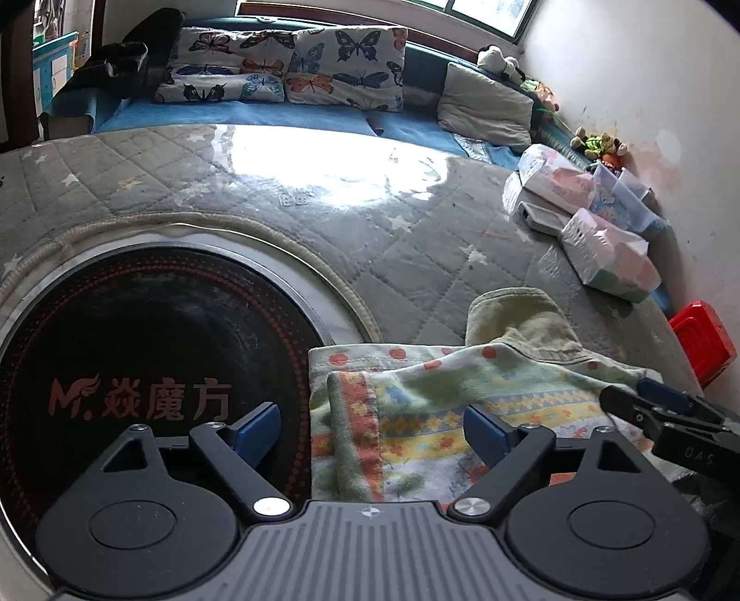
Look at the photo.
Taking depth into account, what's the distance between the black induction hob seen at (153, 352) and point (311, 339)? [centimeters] In the real scene, the black induction hob seen at (153, 352) and point (311, 339) are separated by 9.6 cm, point to point.
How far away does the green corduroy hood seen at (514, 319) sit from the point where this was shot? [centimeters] The camera's distance to the green corduroy hood seen at (514, 319) comes out to 23.7 cm.
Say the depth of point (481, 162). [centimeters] Point (481, 162) sits 46.5 cm from the camera.
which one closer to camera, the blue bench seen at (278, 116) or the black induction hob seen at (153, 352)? Measured from the camera, the closer of the blue bench seen at (278, 116) and the black induction hob seen at (153, 352) is the black induction hob.
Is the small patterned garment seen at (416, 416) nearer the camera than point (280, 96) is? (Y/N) Y.
